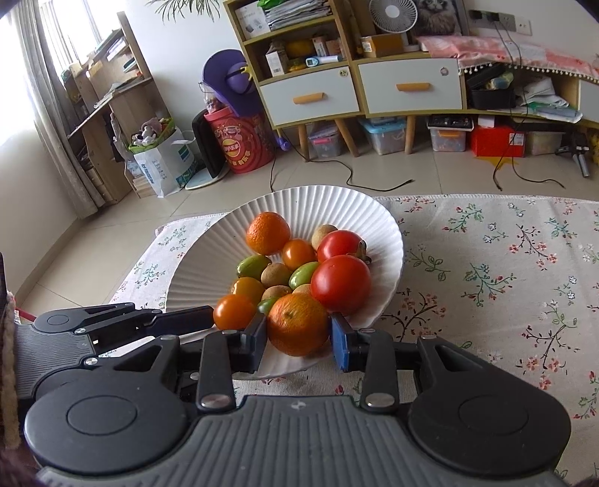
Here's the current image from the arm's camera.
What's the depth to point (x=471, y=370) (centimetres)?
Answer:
6.6 cm.
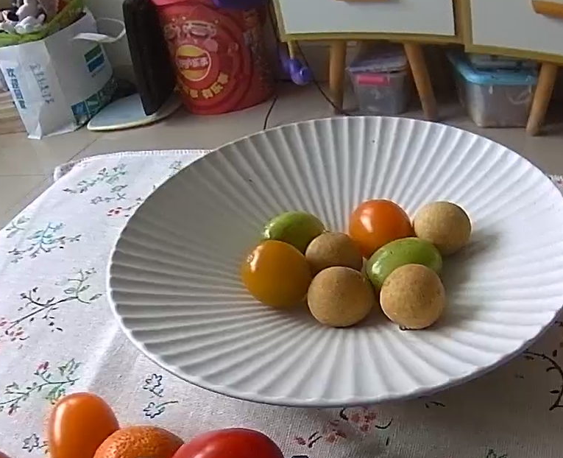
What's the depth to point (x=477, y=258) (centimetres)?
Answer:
23.5 cm.
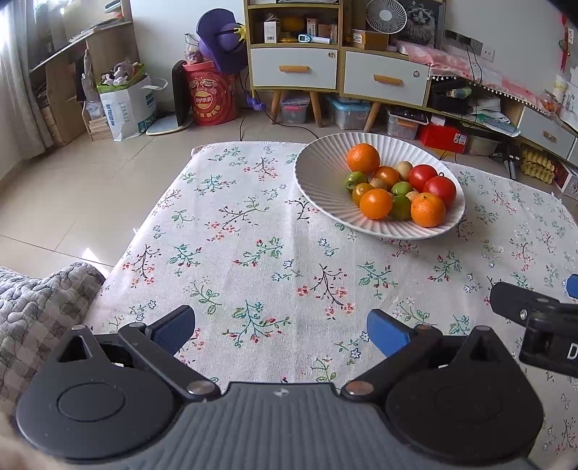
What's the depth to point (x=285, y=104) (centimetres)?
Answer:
110.8 cm.
